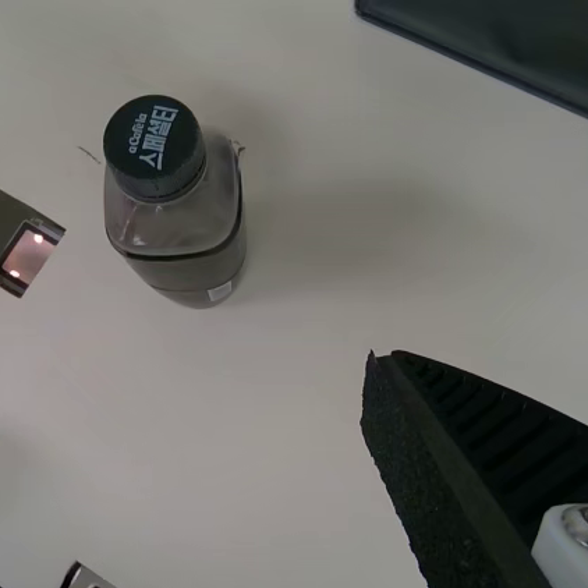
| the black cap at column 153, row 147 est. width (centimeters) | 4 |
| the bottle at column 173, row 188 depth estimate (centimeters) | 22 |
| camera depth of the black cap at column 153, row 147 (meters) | 0.21 |
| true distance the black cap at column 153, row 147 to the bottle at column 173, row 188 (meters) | 0.02 |
